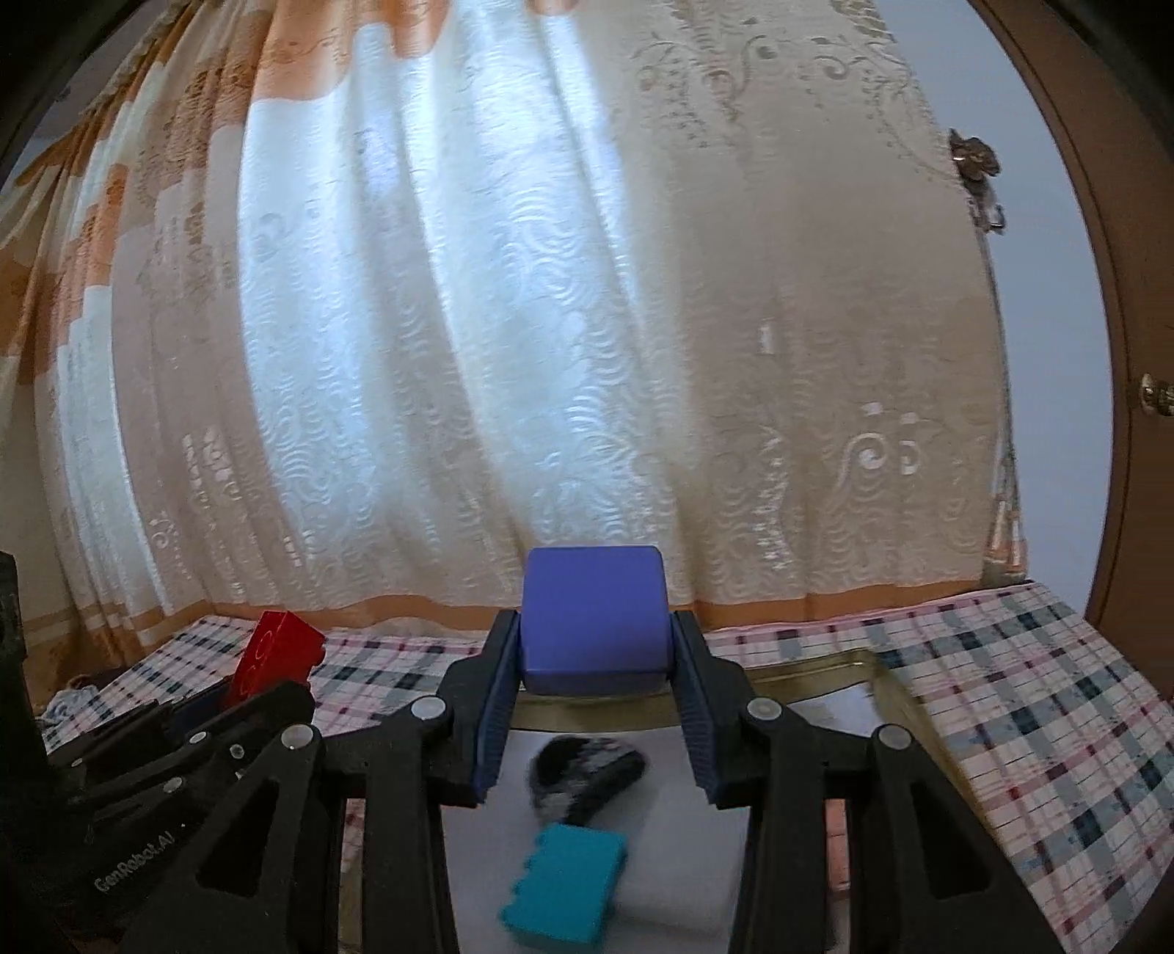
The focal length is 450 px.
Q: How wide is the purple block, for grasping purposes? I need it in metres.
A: 0.038
